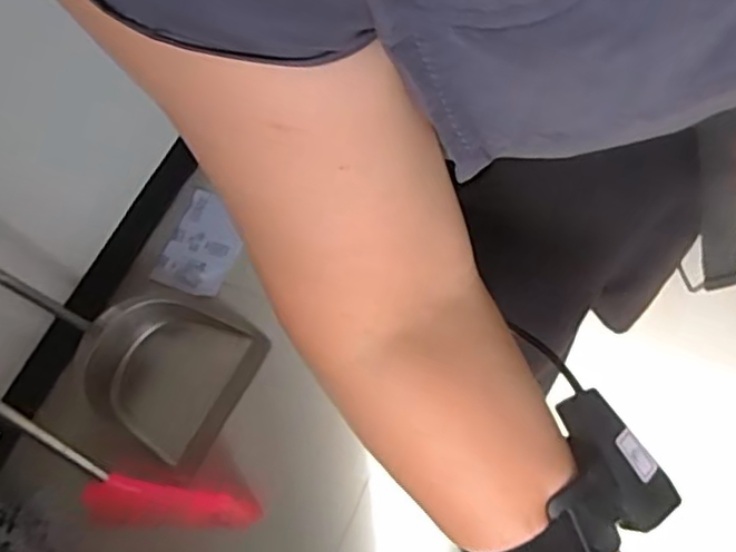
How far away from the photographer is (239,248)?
136.5 cm

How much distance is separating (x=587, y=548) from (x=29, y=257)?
111.0 centimetres

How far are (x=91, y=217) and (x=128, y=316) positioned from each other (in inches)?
7.57

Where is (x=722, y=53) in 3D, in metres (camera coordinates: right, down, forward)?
(0.099, -0.062, 0.179)

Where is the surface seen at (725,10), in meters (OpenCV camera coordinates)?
(0.095, -0.071, 0.169)

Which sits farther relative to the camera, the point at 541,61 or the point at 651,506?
the point at 651,506

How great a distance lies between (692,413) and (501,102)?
121.1 cm

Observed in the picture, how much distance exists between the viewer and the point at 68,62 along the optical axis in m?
1.21

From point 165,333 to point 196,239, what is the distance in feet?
0.63

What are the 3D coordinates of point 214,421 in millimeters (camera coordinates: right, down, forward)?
(-256, 239, 1242)

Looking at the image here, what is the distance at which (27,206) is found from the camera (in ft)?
3.86

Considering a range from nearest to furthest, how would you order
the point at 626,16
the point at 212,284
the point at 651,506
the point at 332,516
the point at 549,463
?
the point at 626,16 < the point at 549,463 < the point at 651,506 < the point at 332,516 < the point at 212,284

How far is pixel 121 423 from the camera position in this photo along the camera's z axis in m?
1.25

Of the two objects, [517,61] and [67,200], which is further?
[67,200]

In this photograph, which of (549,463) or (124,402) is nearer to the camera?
(549,463)

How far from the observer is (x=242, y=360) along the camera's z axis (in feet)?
4.17

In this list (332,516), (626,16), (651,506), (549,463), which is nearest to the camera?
(626,16)

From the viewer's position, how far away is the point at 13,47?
1107 mm

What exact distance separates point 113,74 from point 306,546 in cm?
89.2

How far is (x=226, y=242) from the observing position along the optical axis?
4.496ft

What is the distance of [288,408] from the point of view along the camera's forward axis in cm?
120.2

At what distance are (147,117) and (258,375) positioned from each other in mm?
540

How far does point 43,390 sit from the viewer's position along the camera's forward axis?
49.98 inches
